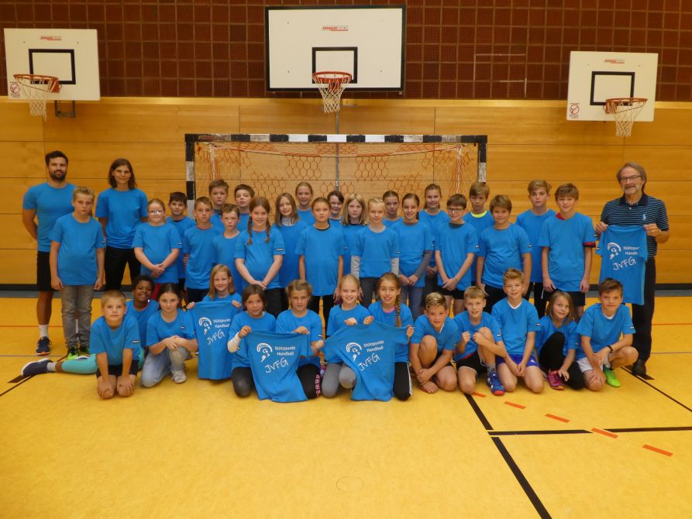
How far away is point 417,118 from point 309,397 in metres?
5.68

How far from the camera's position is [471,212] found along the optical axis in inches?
228

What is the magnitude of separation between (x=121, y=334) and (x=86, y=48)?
18.0ft

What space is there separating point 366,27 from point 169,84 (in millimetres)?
3424

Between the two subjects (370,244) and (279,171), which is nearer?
(370,244)

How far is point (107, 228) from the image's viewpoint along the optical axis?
5656mm

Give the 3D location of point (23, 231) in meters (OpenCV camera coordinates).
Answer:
(-5.50, -0.48, 8.73)

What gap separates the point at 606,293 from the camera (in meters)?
4.62

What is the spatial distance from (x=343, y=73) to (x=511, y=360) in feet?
16.4

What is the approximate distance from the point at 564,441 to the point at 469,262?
2043mm

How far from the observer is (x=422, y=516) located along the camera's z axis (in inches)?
111

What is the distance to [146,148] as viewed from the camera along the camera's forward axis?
28.3ft

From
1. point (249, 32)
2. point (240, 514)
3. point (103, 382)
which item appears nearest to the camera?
point (240, 514)

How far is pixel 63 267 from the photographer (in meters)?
5.16

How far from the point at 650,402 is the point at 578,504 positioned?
6.46ft

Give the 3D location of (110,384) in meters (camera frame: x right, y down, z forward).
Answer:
(-2.03, 1.08, 4.41)

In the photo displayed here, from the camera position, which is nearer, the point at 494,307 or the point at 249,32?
the point at 494,307

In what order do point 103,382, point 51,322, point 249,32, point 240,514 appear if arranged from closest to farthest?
point 240,514 < point 103,382 < point 51,322 < point 249,32

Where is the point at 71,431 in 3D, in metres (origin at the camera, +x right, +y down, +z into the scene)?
(-2.03, 1.28, 3.79)

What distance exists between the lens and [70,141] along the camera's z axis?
8516 millimetres

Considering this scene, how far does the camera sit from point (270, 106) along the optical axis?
855 centimetres

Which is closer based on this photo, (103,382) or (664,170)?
(103,382)

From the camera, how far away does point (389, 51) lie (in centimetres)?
776
